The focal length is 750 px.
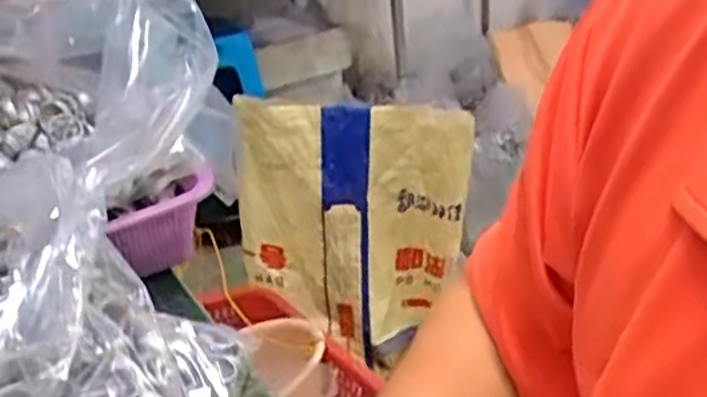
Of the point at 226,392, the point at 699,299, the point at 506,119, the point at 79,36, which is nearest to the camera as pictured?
the point at 699,299

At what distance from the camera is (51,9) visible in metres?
0.52

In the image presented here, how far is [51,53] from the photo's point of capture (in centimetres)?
59.0

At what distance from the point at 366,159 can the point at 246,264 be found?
246mm

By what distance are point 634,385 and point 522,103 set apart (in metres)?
1.73

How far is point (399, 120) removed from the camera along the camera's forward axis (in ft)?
3.42

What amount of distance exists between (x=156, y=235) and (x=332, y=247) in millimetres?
526

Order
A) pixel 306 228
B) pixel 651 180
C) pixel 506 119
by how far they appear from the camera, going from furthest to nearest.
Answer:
1. pixel 506 119
2. pixel 306 228
3. pixel 651 180

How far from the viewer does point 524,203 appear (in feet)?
0.96

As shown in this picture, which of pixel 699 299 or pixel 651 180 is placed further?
pixel 651 180

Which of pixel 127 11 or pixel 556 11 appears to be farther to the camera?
pixel 556 11

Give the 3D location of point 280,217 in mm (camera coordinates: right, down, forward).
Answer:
(-107, 29, 1110)

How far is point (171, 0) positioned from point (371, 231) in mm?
575

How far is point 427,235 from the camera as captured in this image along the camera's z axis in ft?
3.69

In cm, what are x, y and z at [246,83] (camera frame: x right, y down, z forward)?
(-22.1, -23.7, 154.7)

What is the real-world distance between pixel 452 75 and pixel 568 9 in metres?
0.49

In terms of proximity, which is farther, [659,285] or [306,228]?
[306,228]

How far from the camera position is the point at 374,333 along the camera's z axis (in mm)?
1145

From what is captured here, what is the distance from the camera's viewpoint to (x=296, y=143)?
102.6 cm

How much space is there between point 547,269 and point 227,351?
0.28 m

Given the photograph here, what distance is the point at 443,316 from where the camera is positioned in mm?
372

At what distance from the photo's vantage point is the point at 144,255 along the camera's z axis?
1.923 ft

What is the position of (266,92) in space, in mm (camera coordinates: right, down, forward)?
(-195, -237, 1679)
